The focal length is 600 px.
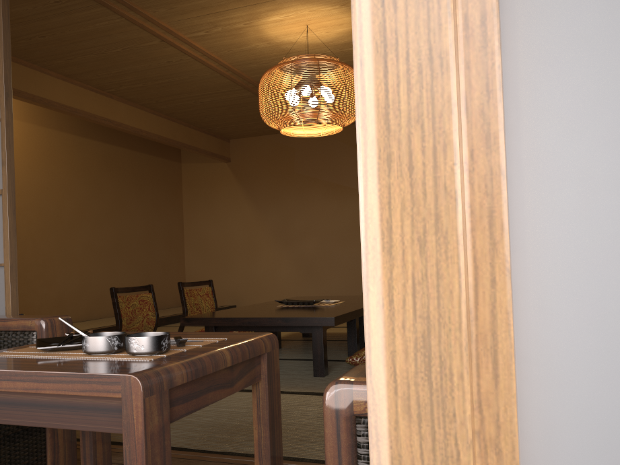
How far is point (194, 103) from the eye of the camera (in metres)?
6.71

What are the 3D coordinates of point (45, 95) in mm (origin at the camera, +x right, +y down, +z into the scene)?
(-2376, -1233, 5352)

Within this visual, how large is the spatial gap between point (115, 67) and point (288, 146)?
3327mm

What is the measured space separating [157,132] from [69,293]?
6.89 feet

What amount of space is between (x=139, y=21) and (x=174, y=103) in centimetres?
231

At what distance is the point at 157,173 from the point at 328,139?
243cm

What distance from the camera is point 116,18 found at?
438 centimetres

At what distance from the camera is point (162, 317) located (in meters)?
6.91

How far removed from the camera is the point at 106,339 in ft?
3.69

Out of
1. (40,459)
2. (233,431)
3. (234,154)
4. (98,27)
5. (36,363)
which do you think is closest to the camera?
(36,363)

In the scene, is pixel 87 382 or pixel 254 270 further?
pixel 254 270

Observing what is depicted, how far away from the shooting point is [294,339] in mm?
5185

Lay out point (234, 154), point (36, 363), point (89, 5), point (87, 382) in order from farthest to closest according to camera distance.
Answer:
point (234, 154) > point (89, 5) > point (36, 363) > point (87, 382)

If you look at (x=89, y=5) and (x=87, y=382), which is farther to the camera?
(x=89, y=5)

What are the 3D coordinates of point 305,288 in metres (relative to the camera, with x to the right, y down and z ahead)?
(-0.06, 0.77, 8.24)

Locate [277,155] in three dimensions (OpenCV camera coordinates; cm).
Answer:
(-47, -108, 846)

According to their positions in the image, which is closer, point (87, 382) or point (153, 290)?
point (87, 382)

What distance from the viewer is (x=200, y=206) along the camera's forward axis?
8851mm

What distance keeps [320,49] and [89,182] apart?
3.41 meters

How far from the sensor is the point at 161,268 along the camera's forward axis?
8.31 meters

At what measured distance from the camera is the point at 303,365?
3853mm

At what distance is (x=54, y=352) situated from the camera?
1183 mm

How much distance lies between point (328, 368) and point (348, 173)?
15.4ft
